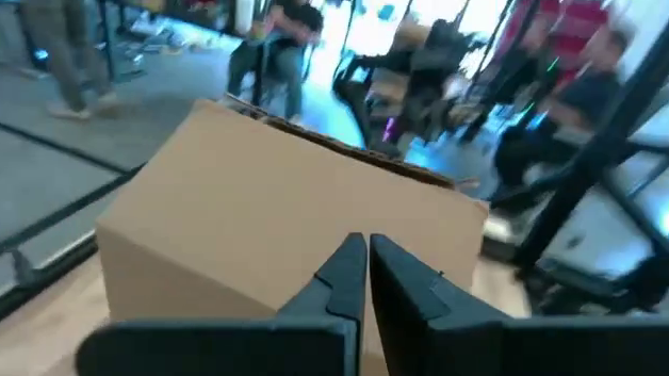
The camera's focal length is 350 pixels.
how about the spot at pixel (153, 283), is it farther than 0.6 m from the camera -> No.
Tell me how far into the scene the spot at pixel (535, 325) sits, measured from the camera. I need it in m. Just the number. -> 0.034
does the spot at pixel (306, 257) exceed 0.5 m in distance from the camera -> No.
